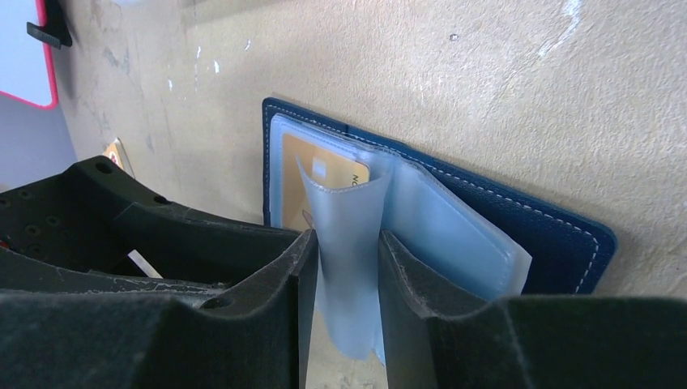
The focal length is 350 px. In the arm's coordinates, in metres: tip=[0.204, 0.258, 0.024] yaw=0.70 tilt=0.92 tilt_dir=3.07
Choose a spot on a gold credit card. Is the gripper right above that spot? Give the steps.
Gold credit card: at (337, 172)
Spot straight below the gripper: (346, 236)
Error right in the picture ≈ -0.008 m
Error up in the picture ≈ 0.026 m
Picture right, in the arm's axes = (cos(yaw), sin(yaw)) = (cos(0.70), sin(0.70)) = (0.765, 0.644)
Picture up, in the arm's axes = (-sin(yaw), cos(yaw)) = (-0.644, 0.765)
Move = error right × picture right + error up × picture up = -0.008 × (0.765, 0.644) + 0.026 × (-0.644, 0.765) = (-0.023, 0.015) m
New position = tip + move = (0.204, 0.258) + (-0.023, 0.015) = (0.181, 0.273) m
Distance to move = √((-0.023)² + 0.015²) = 0.027 m
Lined up (within 0.02 m)? 0.027 ≥ 0.02, so no
